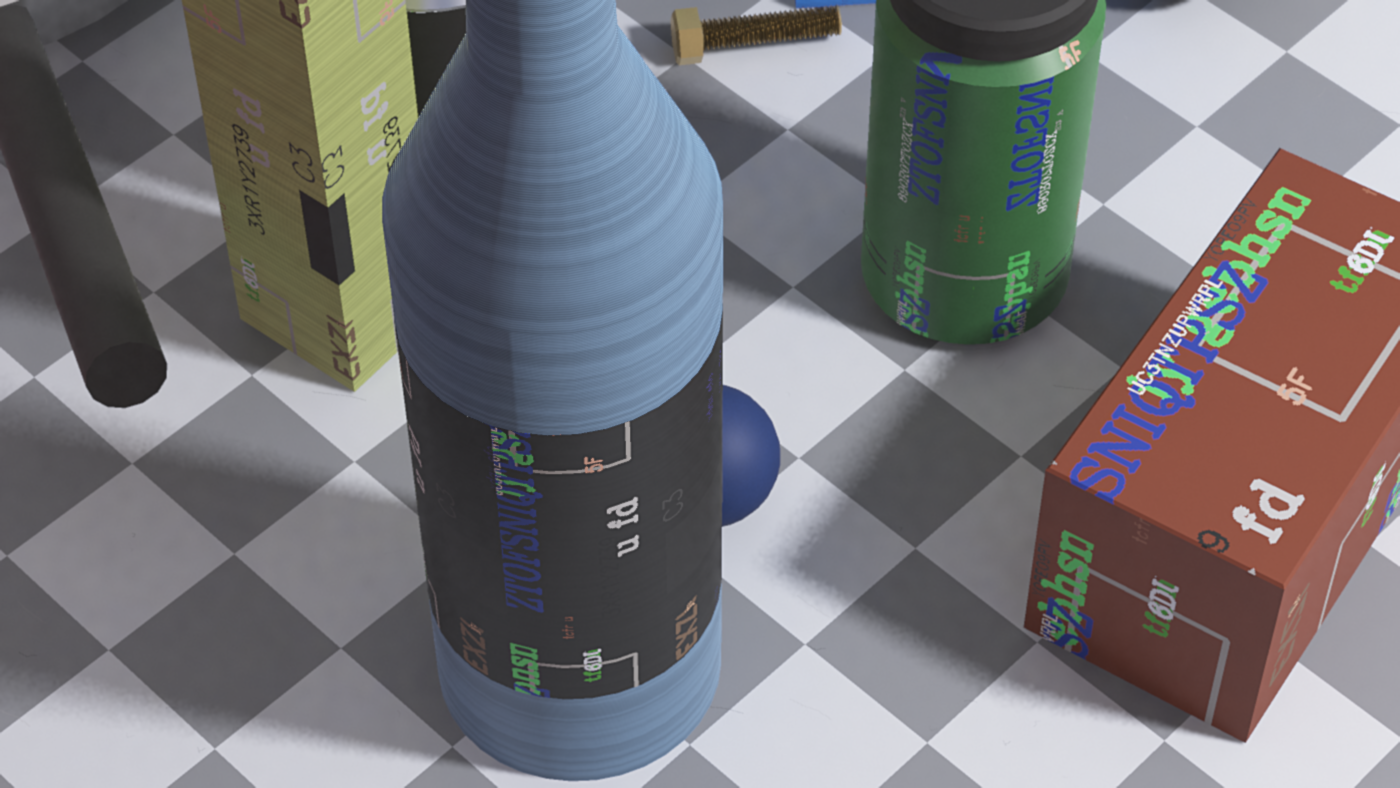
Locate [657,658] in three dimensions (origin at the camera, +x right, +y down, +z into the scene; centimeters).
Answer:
(-1.1, 6.6, 79.8)

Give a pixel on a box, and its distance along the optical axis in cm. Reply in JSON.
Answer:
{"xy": [1234, 456], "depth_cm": 80.5}

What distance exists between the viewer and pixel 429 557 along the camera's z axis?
2.594ft

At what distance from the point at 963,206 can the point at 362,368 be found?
17.8 cm

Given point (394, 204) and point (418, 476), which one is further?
point (418, 476)

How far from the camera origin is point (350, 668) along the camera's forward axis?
85.4 centimetres

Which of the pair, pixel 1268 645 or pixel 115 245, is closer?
pixel 1268 645

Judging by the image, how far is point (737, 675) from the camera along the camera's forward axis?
33.55 inches

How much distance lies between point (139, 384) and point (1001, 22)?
24.4cm

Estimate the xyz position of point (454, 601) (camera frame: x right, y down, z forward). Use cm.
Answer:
(-6.1, 5.1, 78.8)

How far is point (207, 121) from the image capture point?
2.819ft

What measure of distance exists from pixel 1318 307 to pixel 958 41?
118 millimetres

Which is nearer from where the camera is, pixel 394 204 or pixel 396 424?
pixel 394 204

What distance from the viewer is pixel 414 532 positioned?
88.1cm

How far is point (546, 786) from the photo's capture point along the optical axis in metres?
0.831

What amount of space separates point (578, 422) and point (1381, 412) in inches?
8.90

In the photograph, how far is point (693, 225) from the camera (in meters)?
0.693

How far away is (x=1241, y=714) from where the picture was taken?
0.829 metres
